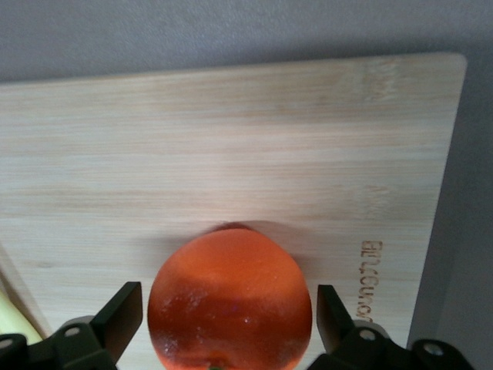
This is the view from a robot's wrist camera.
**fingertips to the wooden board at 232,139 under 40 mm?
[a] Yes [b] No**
b

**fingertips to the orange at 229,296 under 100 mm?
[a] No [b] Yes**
b

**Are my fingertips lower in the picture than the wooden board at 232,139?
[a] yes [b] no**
a

